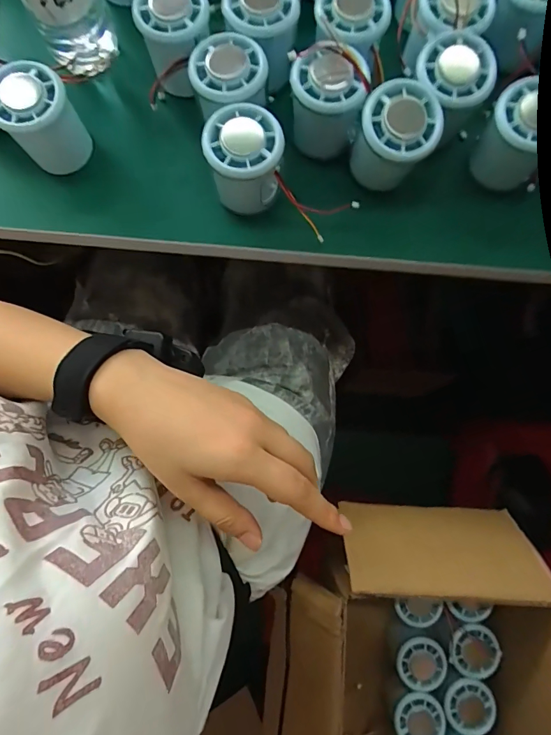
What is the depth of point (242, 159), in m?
0.267
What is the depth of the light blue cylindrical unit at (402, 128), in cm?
29.7
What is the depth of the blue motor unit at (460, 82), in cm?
30.3
